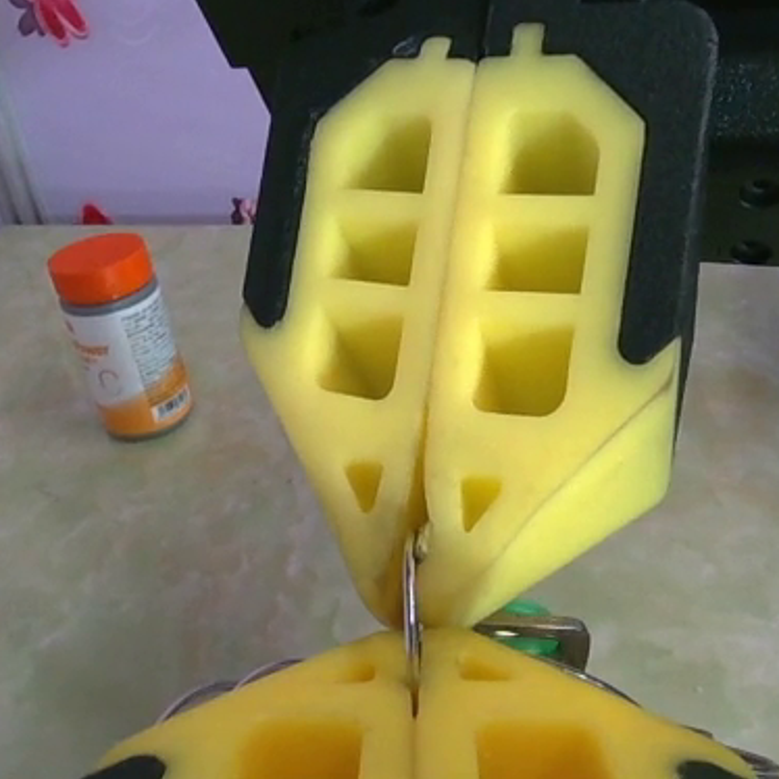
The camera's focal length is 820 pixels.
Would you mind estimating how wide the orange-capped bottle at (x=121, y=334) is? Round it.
5 centimeters.
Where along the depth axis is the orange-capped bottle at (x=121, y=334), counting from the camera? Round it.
43 centimeters.
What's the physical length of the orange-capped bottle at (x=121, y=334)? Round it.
12 centimeters.
